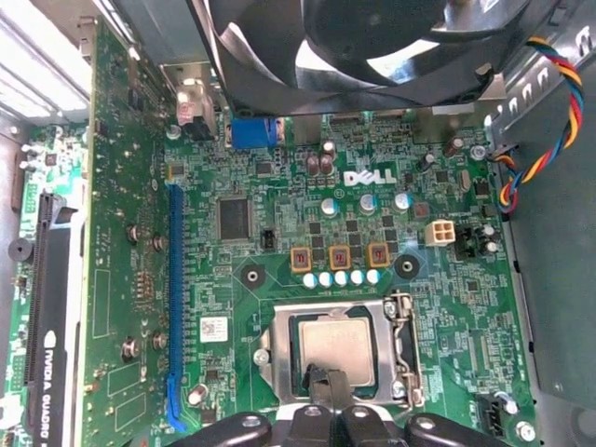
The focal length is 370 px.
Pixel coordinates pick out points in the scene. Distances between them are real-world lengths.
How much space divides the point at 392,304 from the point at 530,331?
71 mm

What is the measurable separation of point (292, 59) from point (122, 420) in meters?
0.133

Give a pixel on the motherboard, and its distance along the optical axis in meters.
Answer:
[280,242], 0.184 meters

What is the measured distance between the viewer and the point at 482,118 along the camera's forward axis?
0.187m

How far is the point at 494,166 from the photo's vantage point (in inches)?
7.51

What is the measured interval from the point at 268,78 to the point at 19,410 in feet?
0.609

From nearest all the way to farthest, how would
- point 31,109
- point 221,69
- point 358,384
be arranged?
point 221,69 < point 358,384 < point 31,109

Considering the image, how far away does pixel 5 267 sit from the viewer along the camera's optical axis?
18.3 cm

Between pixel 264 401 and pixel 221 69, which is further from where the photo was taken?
pixel 264 401

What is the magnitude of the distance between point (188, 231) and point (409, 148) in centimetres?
12.2

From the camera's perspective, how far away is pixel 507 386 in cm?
16.8

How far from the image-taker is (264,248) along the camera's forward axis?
17.5 centimetres

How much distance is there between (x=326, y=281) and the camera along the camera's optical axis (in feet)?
0.564

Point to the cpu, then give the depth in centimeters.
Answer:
(337,347), 16.7 centimeters

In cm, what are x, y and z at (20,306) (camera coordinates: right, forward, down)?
(-13.8, 18.1, 3.9)

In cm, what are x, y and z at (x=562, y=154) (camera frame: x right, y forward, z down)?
(10.9, 15.0, -3.0)

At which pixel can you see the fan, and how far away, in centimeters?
[354, 47], 10.7 centimeters

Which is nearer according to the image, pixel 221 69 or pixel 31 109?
pixel 221 69

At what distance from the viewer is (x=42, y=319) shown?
0.110 meters

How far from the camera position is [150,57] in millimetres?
156
